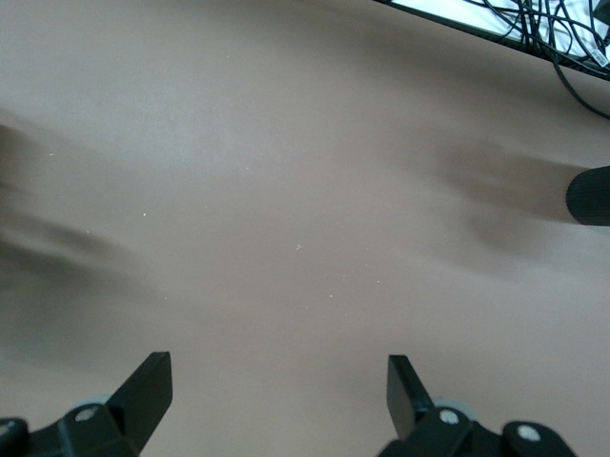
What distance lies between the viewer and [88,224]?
62.6cm

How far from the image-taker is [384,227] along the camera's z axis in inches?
24.44

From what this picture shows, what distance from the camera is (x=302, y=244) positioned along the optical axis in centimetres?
62.4

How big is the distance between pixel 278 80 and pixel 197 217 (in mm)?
266

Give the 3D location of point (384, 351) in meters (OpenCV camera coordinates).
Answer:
(0.132, 0.209, 0.631)

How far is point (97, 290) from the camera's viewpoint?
632 millimetres

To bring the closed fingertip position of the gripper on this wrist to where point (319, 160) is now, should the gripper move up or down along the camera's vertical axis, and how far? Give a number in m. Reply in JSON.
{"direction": "up", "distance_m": 0.176}

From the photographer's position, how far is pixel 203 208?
24.51 inches

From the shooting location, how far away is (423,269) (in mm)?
624

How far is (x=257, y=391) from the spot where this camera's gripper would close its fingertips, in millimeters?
528

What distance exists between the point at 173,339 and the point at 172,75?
0.45 meters

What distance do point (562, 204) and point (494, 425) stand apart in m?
0.40

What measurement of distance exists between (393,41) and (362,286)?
0.41 m

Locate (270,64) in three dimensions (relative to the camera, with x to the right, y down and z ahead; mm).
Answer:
(-62, -275, 610)

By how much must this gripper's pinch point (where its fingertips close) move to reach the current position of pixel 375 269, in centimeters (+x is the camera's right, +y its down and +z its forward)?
(12.5, 0.8, 46.1)

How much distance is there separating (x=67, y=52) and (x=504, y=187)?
2.520 ft

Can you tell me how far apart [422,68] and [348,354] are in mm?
498

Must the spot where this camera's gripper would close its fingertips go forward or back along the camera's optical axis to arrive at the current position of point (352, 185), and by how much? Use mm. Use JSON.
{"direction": "forward", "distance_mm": 454}

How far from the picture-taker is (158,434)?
2.108ft

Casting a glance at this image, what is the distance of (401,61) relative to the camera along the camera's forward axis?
0.61 m

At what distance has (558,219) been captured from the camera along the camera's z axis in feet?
2.03

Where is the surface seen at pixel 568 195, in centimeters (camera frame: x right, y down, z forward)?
(43.3, -5.7, 60.6)
